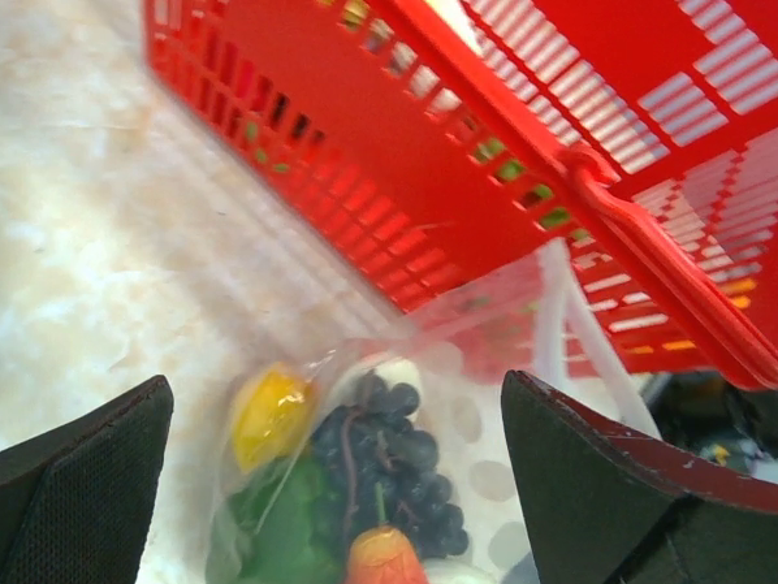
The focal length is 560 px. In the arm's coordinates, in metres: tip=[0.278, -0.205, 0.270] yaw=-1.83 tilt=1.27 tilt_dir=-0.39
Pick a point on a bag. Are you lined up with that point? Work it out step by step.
Bag: at (370, 532)
Where the gripper would land, going straight down: (195, 473)
Gap right in the image ≈ 0.072 m
Gap up in the image ≈ -0.037 m
Image right, in the arm's axes = (cos(yaw), sin(yaw)) = (cos(-1.83), sin(-1.83)) = (-0.256, -0.967)
Image up, in the arm's axes = (-sin(yaw), cos(yaw)) = (0.967, -0.256)
Move = gap right × image right + gap up × image up = 0.072 × (-0.256, -0.967) + (-0.037) × (0.967, -0.256) = (-0.054, -0.060) m
New position = tip + move = (0.278, -0.205) + (-0.054, -0.060) = (0.224, -0.265) m
Length of the move = √((-0.054)² + (-0.060)²) = 0.081 m
Lined up (within 0.02 m)? 0.081 ≥ 0.02, so no
